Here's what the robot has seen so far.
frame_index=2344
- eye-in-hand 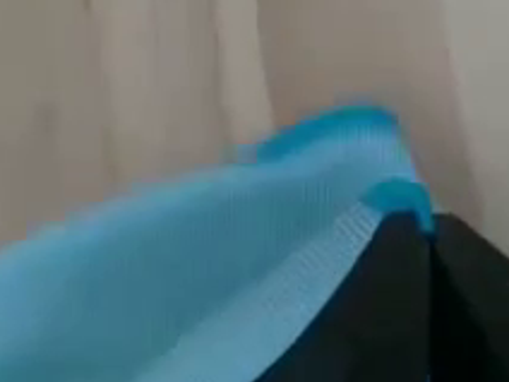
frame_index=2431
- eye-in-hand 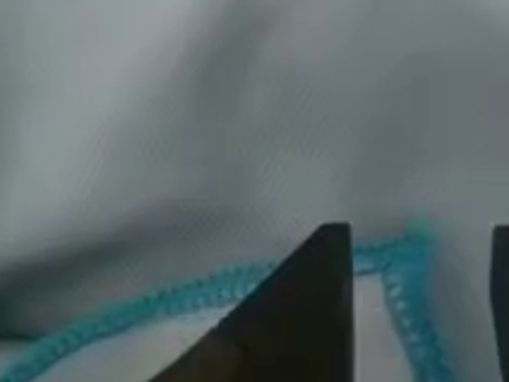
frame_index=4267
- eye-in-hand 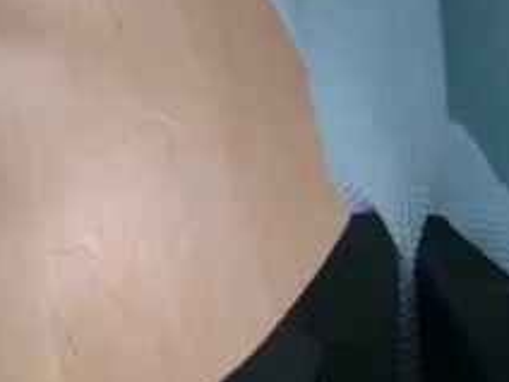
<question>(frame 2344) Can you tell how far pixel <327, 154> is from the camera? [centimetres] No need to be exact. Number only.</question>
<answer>19</answer>
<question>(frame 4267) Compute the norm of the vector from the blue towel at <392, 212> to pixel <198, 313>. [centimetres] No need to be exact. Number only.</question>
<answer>12</answer>
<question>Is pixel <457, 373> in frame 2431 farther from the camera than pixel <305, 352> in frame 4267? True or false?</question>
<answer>True.</answer>
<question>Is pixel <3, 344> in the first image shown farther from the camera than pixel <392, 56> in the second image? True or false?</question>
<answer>True.</answer>
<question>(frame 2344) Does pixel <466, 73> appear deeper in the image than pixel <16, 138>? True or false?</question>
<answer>False.</answer>
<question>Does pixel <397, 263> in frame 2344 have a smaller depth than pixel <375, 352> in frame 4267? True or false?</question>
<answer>False.</answer>
